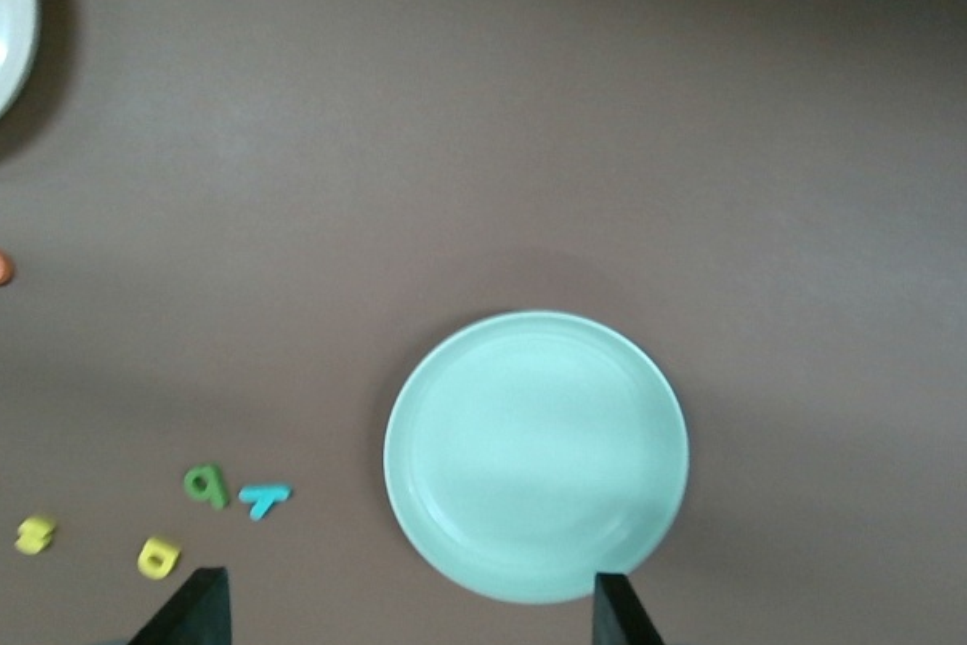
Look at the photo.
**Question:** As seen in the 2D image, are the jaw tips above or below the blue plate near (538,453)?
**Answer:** below

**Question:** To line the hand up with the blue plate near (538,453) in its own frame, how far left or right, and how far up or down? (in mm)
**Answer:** right 68mm; down 33mm

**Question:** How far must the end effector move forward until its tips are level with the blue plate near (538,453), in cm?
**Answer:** approximately 25.7cm

